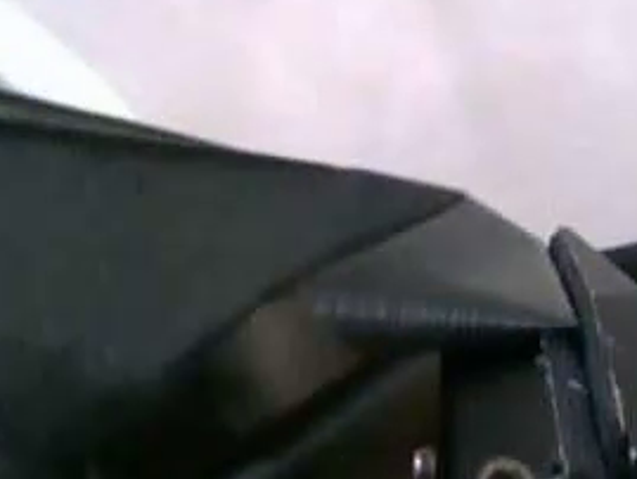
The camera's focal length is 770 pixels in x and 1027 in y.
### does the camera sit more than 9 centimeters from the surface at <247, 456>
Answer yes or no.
yes

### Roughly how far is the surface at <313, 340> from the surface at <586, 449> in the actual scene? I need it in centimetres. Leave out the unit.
4.1

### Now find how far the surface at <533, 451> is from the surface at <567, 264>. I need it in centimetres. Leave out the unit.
3.8

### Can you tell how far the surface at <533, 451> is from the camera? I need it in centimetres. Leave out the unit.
9.4

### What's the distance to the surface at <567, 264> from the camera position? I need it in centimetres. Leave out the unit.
12.5

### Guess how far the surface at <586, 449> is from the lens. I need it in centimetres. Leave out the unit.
9.5

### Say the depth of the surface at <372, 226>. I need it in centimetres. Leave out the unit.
12.6

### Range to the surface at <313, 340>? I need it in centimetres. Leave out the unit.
11.4

